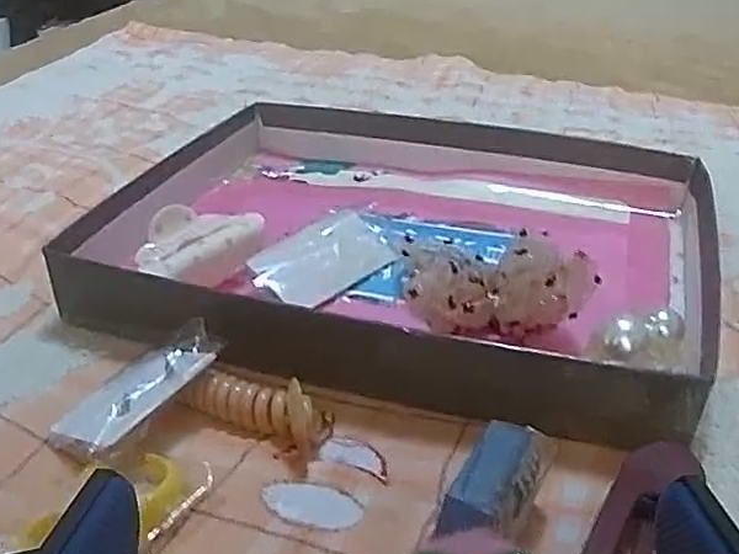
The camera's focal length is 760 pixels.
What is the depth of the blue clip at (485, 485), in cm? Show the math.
Actual size ~ 2.5 cm
Opposite edges: (457, 469), (527, 508)
Apparent size = sqrt((527 - 457)**2 + (508 - 469)**2) = 80 px
Distance = focal length * actual size / apparent size = 760 * 2.5 / 80 = 23.8 cm
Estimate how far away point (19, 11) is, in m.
1.591
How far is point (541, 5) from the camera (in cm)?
106.8
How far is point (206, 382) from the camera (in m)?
0.290
